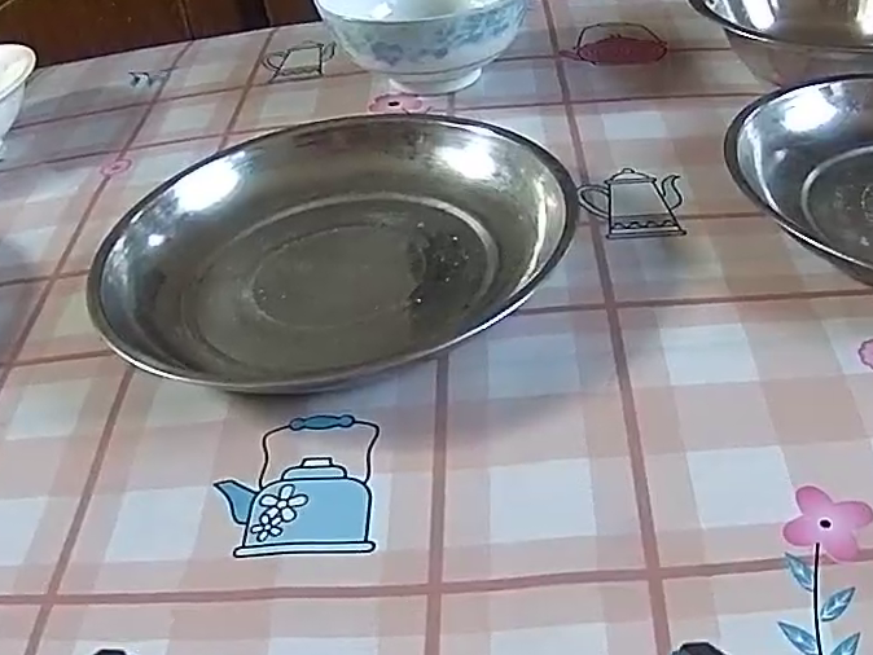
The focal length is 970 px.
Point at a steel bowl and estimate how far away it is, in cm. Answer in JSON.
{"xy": [321, 254], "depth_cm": 44.4}
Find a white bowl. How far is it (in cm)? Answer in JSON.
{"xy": [408, 31], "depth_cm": 49.4}
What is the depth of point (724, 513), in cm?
30.2
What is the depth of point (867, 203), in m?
0.419
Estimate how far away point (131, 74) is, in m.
0.662
